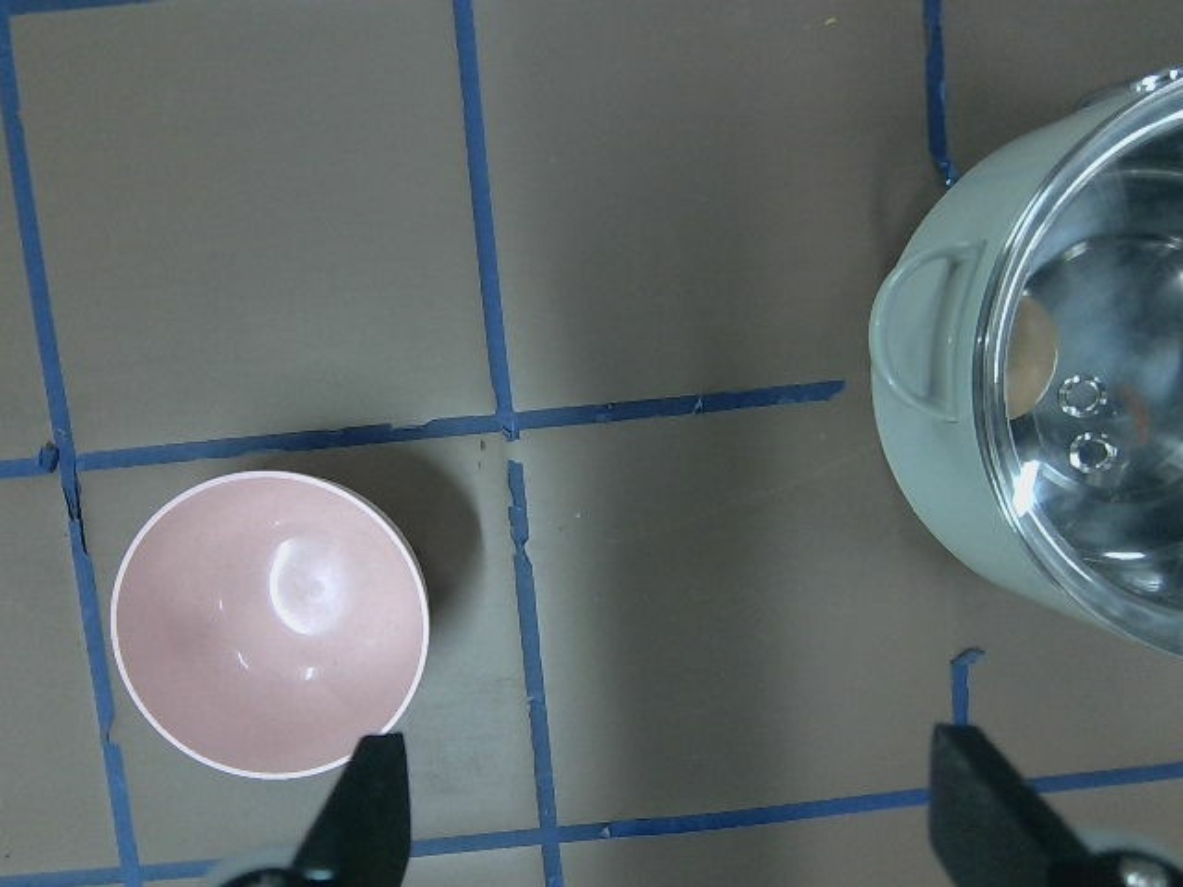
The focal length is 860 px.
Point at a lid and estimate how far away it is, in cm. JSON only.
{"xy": [1078, 374], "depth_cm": 43.1}
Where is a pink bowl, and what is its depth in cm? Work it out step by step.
Location: (268, 608)
Edges: (269, 472), (269, 777)
Span in pixels = 777 - 472 = 305 px
Actual span: about 15.1 cm
Depth = focal length * actual span / span in pixels = 860 * 15.1 / 305 = 42.6 cm
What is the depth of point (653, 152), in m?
0.449
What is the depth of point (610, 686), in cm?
48.0
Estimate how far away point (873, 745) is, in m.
0.485
